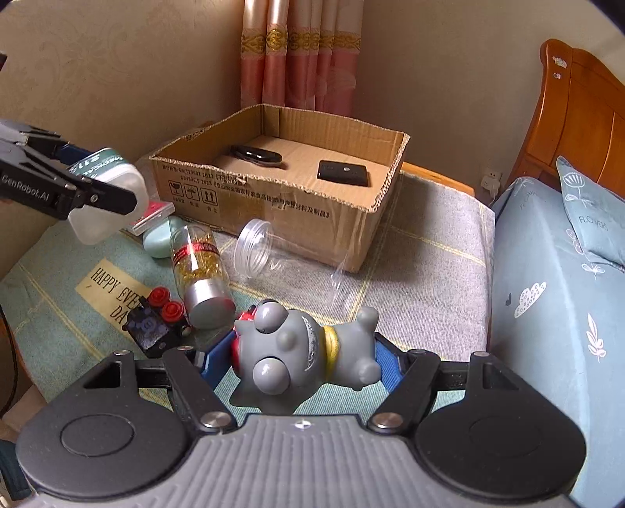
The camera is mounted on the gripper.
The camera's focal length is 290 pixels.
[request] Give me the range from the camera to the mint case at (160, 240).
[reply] 0.270 m
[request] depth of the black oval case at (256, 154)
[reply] 0.376 m
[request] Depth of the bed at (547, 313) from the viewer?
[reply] 0.475 m
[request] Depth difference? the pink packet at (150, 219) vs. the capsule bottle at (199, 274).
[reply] 0.058 m
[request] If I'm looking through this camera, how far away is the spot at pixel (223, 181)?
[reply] 0.258 m
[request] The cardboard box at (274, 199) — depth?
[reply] 0.250 m
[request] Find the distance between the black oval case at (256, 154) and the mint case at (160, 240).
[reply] 0.185 m
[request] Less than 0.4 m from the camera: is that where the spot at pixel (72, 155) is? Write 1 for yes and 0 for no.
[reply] 1
